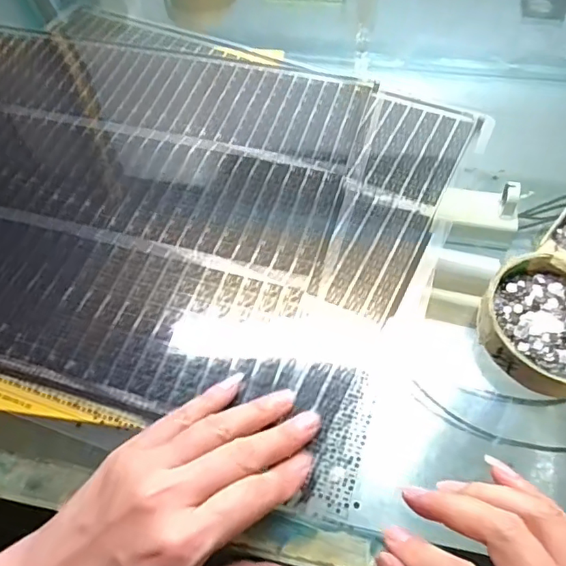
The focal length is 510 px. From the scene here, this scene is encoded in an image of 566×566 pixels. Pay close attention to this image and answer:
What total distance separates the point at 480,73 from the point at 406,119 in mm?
398

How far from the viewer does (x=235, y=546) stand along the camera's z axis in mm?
255

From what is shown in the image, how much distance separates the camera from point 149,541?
0.703ft

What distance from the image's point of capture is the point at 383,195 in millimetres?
367

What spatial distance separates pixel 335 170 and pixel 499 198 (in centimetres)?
23.1

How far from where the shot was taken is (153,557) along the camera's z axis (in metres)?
0.212

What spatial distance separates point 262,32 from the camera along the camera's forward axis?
0.678 meters

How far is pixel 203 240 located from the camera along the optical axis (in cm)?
35.4

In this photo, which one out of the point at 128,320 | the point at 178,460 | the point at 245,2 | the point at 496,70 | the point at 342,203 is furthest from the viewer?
the point at 496,70

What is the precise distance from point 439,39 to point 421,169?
41.7 cm

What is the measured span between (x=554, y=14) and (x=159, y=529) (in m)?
0.647

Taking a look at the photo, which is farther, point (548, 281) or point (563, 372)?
point (548, 281)

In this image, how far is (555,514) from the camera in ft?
0.724

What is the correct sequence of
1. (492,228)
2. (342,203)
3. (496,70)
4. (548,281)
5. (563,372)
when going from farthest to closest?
(496,70), (492,228), (342,203), (548,281), (563,372)

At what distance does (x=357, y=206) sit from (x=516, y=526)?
220mm

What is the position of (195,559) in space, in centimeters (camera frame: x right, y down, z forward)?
(-3.6, 11.3, 21.3)

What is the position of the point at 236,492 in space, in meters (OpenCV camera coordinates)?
(-0.021, 0.094, 0.232)

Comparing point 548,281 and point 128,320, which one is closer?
point 548,281

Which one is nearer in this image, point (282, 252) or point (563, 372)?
point (563, 372)

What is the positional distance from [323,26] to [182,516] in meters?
0.639

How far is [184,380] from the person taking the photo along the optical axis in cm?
29.9

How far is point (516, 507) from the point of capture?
22.6 centimetres

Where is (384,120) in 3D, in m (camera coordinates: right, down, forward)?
(0.083, -0.133, 0.409)
